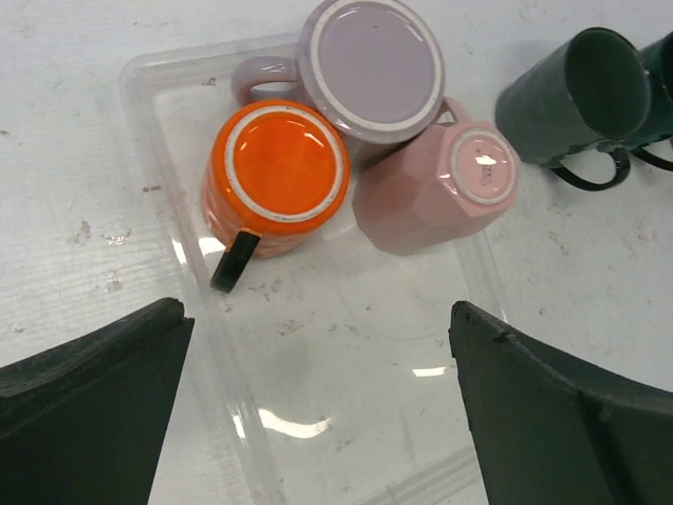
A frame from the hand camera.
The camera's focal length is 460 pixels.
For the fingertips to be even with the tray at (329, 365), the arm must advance 8 centimeters.
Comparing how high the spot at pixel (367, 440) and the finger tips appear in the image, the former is lower.
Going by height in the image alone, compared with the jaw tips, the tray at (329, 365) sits lower.
